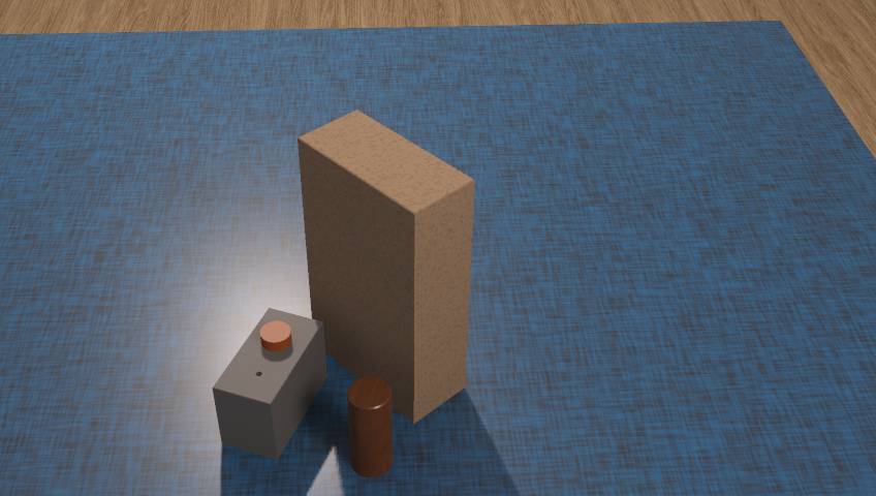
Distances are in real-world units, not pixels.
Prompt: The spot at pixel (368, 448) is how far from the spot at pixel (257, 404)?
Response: 8.9cm

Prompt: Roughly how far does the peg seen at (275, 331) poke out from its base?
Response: 1.0cm

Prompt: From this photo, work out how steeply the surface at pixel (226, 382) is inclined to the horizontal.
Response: 0°

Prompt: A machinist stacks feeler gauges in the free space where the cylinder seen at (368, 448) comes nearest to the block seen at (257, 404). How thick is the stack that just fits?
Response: 5.4cm

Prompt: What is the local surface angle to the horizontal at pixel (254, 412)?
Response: 90°

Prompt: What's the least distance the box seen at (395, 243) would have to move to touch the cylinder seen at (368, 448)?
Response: 3.4cm

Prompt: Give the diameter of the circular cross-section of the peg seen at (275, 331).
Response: 2.4cm

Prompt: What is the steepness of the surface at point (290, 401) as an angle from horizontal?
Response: 90°

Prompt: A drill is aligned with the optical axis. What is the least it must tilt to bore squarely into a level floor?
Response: 51°

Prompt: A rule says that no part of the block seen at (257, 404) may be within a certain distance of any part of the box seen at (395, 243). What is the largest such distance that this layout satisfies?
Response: 1.7cm

